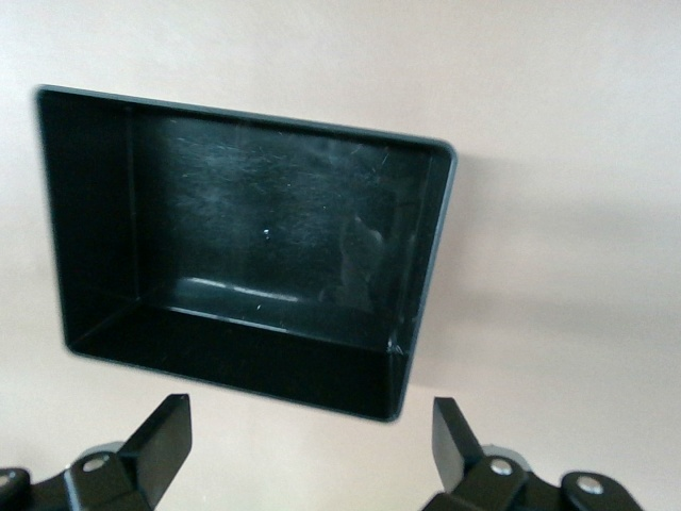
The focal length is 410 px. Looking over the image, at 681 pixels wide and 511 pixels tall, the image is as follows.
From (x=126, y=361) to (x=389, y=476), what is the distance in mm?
337

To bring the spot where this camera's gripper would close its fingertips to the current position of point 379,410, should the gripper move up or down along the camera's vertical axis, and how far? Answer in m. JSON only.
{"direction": "down", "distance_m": 0.080}

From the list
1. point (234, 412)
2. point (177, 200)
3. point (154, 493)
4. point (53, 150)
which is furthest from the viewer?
point (234, 412)

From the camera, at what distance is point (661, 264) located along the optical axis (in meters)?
0.380

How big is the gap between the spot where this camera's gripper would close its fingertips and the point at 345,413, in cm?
22.4

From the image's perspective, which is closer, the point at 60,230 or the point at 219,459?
the point at 60,230

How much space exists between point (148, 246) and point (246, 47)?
0.238 metres

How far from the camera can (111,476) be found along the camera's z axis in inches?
4.04

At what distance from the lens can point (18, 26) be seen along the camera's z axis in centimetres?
40.3

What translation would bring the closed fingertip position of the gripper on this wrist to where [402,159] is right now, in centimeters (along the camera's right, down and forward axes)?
(6.6, -15.1, 22.1)

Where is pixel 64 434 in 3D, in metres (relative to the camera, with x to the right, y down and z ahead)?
(-0.391, 0.249, 0.572)

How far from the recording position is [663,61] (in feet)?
1.083

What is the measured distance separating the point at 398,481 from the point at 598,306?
313 mm

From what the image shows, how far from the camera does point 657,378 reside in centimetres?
41.5

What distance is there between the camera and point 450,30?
0.346m

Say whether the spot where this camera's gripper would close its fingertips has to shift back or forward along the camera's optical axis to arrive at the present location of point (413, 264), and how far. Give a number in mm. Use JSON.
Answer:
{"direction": "forward", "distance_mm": 248}

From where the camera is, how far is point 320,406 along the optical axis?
1.227 ft

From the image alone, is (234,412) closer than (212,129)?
No

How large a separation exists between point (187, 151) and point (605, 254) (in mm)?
419

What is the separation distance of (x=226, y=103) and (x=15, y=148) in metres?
0.255

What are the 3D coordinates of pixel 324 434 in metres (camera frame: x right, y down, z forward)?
(-0.024, 0.218, 0.504)

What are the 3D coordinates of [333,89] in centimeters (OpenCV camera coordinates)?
(-0.9, -15.3, 37.5)

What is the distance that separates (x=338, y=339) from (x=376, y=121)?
0.763 feet

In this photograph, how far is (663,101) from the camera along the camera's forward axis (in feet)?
1.112

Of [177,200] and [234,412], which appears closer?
[177,200]

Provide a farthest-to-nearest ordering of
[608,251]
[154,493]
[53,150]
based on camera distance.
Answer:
[608,251] > [53,150] > [154,493]

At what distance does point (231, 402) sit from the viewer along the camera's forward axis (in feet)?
1.677
